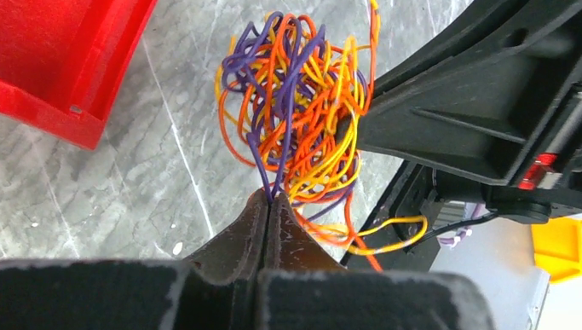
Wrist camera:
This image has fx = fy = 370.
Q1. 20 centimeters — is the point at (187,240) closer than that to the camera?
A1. No.

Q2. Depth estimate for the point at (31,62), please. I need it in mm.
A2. 185 millimeters.

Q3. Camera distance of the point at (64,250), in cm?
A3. 19.9 centimeters.

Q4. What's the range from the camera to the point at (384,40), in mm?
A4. 381 millimeters.

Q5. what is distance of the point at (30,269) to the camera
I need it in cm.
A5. 3.4 centimeters.

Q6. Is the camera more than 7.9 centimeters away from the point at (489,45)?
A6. Yes.

